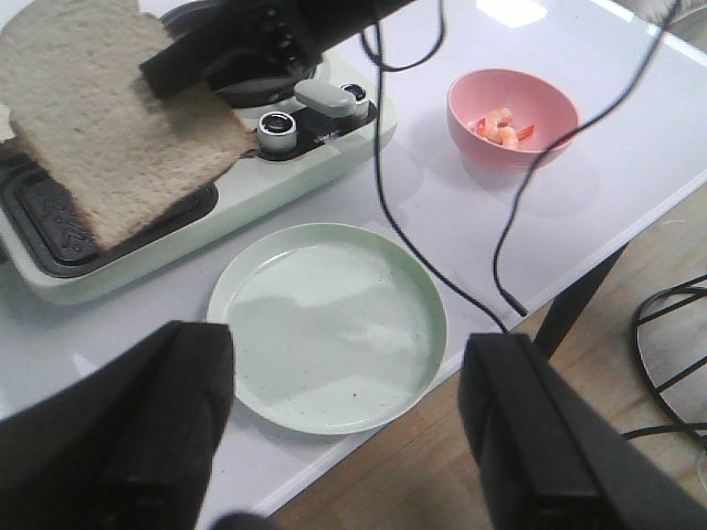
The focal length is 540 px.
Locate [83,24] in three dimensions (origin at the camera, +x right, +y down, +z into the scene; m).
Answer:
(-0.146, -0.116, 0.294)

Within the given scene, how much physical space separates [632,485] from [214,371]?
0.218ft

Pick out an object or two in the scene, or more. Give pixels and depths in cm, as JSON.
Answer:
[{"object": "pale green plate", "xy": [331, 327], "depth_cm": 42.9}, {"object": "pink bowl", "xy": [512, 114], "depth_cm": 60.5}]

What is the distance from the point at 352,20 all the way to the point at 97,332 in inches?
11.60

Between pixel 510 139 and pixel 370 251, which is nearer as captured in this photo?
pixel 370 251

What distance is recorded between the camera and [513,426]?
83 mm

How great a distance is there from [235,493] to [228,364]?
28.6 cm

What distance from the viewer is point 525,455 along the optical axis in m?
0.077

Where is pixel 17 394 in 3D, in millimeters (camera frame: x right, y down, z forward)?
(-234, 107, 378)

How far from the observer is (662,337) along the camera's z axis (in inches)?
55.51

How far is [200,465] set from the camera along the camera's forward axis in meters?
0.088

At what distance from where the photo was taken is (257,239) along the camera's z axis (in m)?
0.482

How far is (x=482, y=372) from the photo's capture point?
3.96 inches

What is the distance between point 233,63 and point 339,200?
23.7cm

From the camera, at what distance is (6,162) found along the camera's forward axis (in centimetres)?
43.1

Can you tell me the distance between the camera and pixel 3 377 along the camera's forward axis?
1.262 feet

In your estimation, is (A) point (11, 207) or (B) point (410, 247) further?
(B) point (410, 247)

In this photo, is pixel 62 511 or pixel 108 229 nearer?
pixel 62 511
